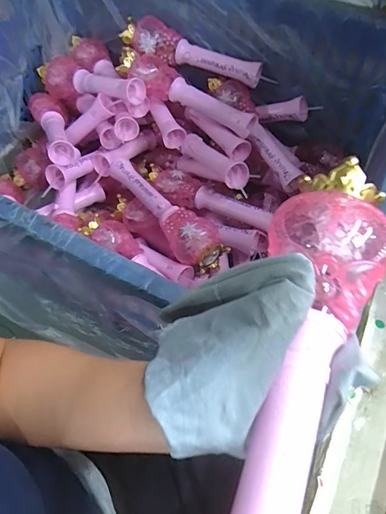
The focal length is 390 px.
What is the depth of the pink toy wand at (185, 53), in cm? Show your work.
Edge pixels: (120, 33), (262, 66)
Actual size ≈ 30.7 cm
Size in the image = sqrt((262 - 120)^2 + (66 - 33)^2) = 146 px
Depth = focal length * actual size / size in the image = 390 * 30.7 / 146 = 82.0 cm
